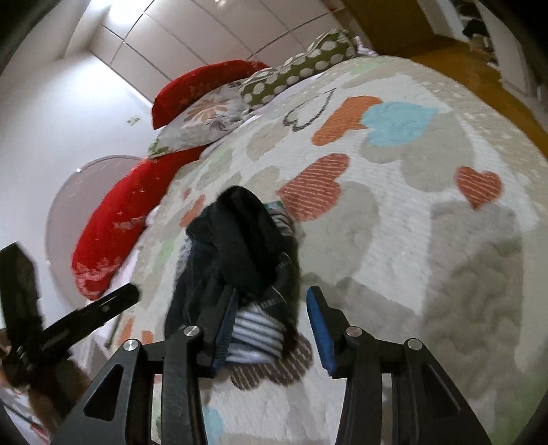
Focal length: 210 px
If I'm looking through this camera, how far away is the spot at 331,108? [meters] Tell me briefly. Roughly 0.279 m from the viewpoint.
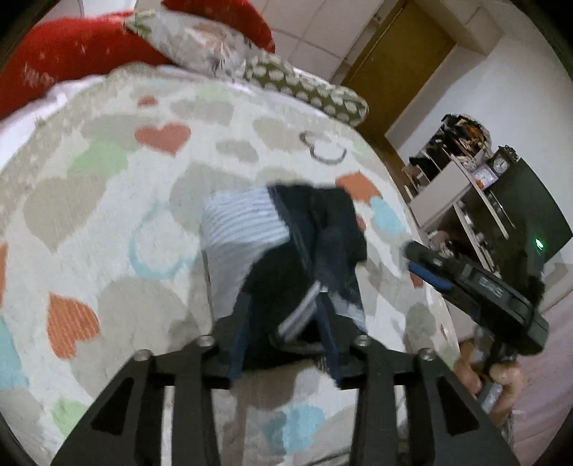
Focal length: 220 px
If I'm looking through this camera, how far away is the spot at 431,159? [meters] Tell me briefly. Roughly 1.697 m from the viewpoint.
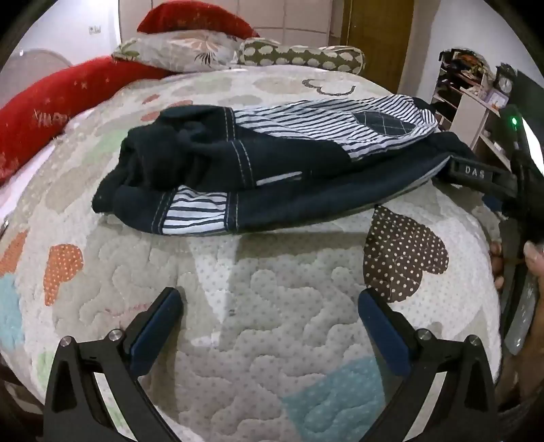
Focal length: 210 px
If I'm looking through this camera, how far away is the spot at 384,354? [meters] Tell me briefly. Roughly 0.060 m from the viewpoint.
